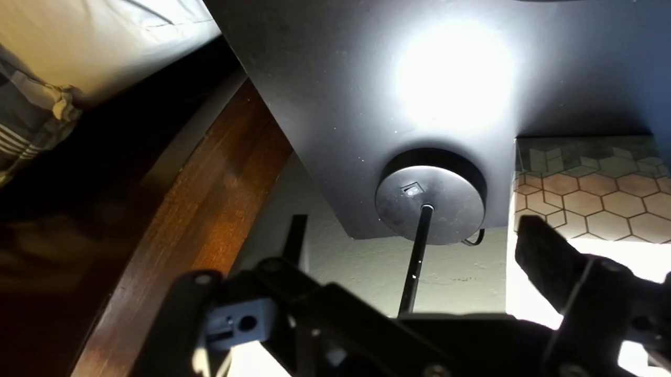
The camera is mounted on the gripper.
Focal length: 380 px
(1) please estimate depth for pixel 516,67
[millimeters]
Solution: Approx. 324 mm.
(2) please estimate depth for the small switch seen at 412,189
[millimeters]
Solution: Approx. 401 mm.
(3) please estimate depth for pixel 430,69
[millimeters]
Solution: Approx. 347 mm.
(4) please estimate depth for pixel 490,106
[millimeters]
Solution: Approx. 352 mm.
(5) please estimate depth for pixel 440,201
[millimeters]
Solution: Approx. 403 mm.
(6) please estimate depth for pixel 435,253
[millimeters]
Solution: Approx. 528 mm.
